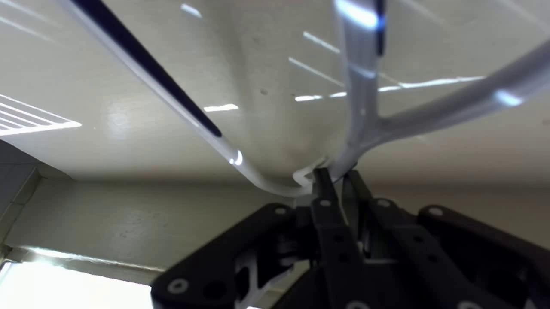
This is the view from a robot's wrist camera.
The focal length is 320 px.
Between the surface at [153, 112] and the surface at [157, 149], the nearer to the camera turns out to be the surface at [153, 112].
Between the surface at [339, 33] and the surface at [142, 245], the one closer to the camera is the surface at [339, 33].
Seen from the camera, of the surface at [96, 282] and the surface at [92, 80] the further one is the surface at [96, 282].
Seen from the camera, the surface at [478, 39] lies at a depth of 11.4 centimeters.
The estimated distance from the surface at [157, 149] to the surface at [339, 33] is 17.6 centimeters.
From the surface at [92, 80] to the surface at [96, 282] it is 20.0 centimeters.
